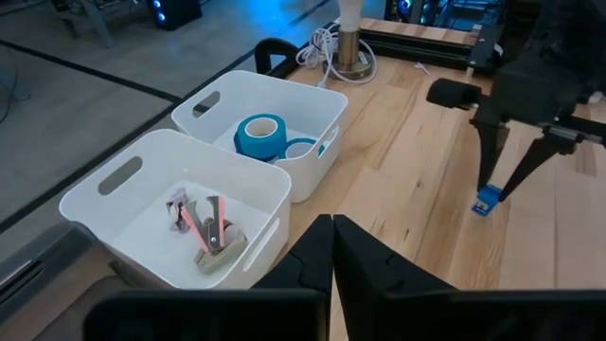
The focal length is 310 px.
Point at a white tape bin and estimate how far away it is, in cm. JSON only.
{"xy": [116, 204], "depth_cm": 33.5}
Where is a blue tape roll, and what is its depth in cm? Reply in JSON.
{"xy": [259, 137], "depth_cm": 37.7}
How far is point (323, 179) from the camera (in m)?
0.397
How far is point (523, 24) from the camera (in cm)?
49.2
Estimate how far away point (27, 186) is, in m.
1.620
